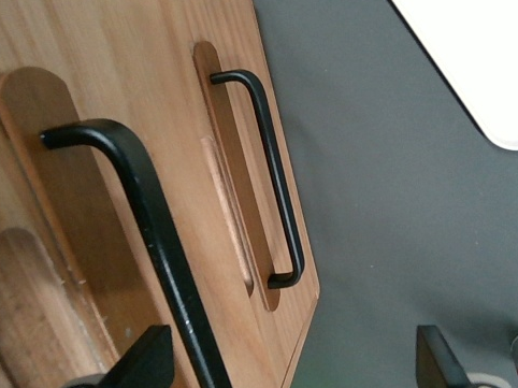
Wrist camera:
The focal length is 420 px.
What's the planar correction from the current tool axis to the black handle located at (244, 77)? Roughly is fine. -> 4 centimetres left, then 11 centimetres up
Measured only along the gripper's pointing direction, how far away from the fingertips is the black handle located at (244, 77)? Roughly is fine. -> 14 centimetres
